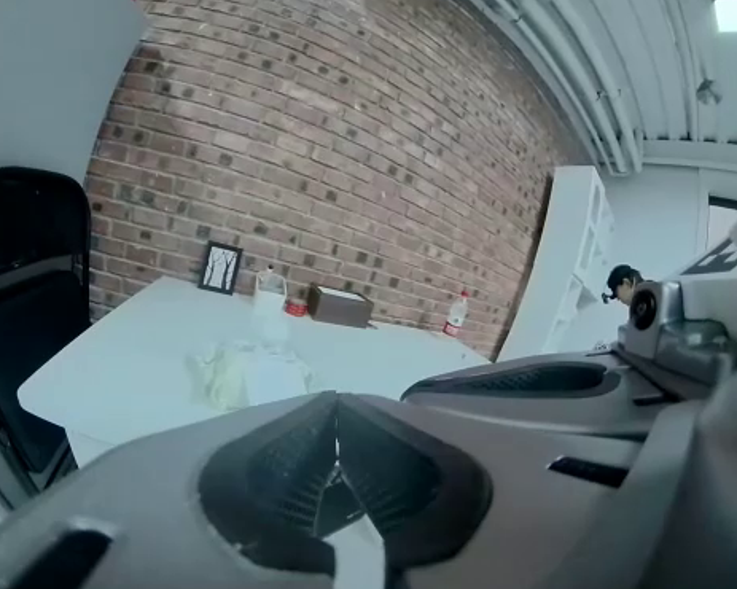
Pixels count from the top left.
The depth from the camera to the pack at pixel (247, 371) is 28.9 cm.
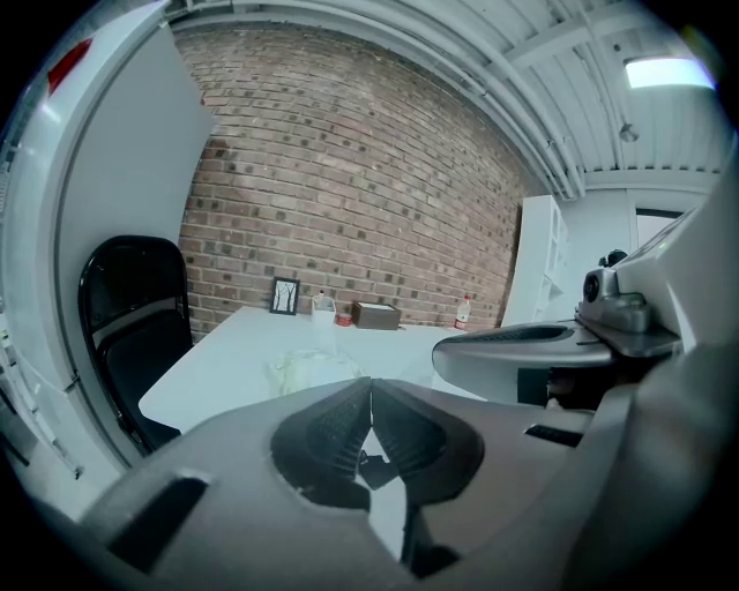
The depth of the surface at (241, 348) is 37.9 cm.
